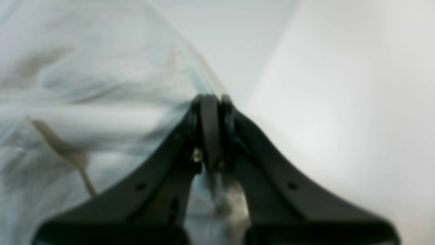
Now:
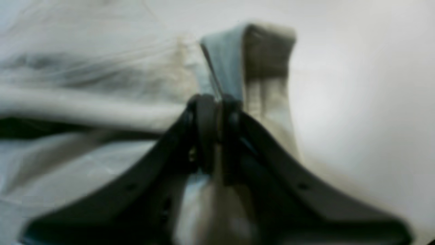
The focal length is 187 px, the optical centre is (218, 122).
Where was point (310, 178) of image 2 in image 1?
on the gripper
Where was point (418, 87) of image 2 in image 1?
out of view
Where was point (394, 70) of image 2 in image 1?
out of view
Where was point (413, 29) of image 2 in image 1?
out of view
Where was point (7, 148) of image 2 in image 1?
out of view
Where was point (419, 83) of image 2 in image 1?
out of view
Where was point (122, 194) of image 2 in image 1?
on the gripper
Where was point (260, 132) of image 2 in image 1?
on the gripper
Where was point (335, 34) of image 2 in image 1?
out of view
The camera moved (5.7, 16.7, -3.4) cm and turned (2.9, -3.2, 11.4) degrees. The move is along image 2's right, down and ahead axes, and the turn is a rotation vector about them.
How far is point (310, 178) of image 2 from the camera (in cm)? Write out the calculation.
Same point in image 1: it moves with the camera, so can't triangulate
Depth by eye ≈ 5.9 cm
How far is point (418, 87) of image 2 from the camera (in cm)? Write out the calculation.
Same point in image 1: out of view, so can't triangulate
Depth by eye ≈ 11.6 cm
